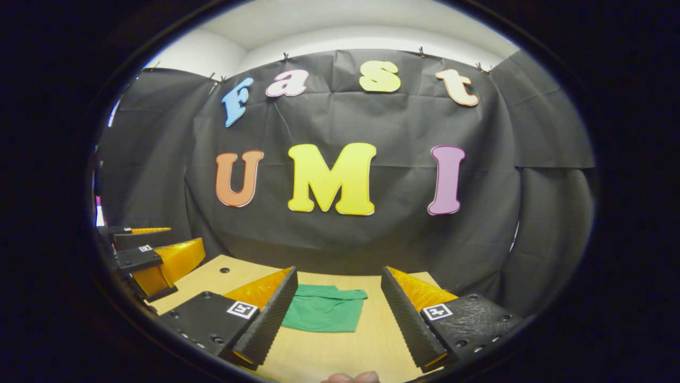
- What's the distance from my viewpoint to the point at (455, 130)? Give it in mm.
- About 578 mm
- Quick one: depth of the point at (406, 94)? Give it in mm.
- About 611 mm
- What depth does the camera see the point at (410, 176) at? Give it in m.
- About 0.610 m
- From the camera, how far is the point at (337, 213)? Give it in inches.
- About 25.8 in
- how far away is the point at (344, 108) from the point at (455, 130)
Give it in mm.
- About 507 mm
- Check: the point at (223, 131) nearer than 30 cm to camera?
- No
